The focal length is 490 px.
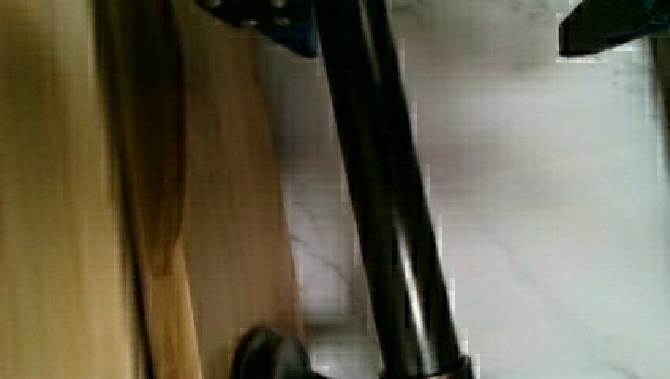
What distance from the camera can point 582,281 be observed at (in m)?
0.205

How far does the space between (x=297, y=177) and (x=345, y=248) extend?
4.0 cm

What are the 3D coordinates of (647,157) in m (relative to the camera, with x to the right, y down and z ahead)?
(0.127, -0.011, 0.204)

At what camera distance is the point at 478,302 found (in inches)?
8.32

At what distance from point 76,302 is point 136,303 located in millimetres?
12

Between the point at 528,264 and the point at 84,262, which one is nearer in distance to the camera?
the point at 84,262

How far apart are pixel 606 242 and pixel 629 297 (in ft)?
0.079

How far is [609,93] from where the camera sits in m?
0.208

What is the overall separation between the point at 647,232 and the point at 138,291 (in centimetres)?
19.6

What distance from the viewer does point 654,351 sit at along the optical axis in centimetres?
19.8

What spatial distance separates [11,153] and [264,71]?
5.57 inches

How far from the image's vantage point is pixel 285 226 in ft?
0.729

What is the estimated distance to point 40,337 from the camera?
0.329 ft

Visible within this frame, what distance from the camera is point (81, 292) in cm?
10.0

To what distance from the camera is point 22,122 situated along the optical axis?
10.3 centimetres

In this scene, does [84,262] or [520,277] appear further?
[520,277]

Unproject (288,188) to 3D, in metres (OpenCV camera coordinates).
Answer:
(-0.025, 0.002, 0.227)

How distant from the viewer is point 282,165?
228mm

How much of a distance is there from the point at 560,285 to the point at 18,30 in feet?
0.673

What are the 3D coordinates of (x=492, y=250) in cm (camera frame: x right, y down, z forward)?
(6.5, 2.9, 21.2)
